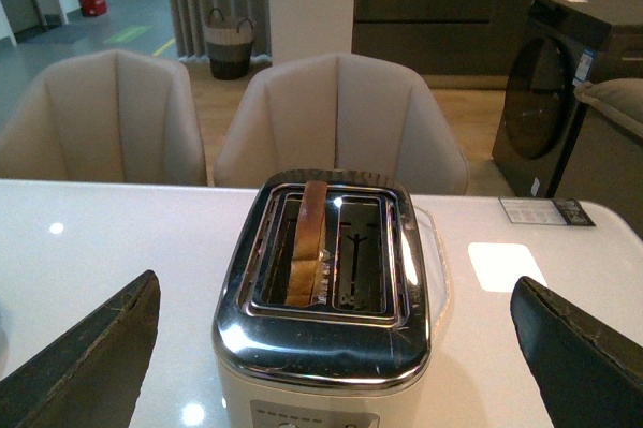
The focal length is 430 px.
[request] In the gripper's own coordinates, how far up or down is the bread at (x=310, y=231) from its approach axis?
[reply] down by 4.7 inches
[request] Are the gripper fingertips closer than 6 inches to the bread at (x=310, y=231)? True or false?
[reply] false
